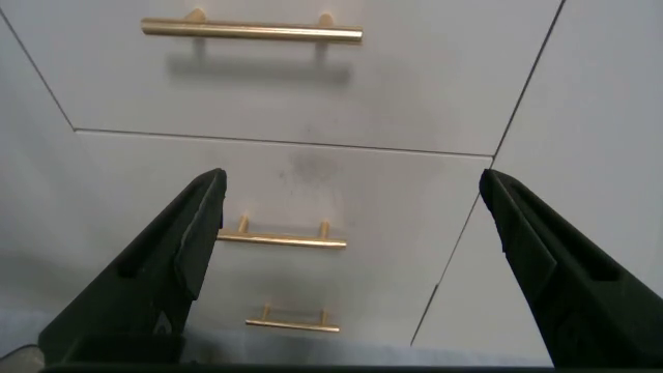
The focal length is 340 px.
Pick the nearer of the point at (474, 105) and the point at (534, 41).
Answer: That's the point at (534, 41).
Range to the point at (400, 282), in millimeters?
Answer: Close to 422 millimetres.
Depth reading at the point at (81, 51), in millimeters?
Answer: It's about 239 millimetres away.
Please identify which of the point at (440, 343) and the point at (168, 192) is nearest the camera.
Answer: Looks like the point at (168, 192).
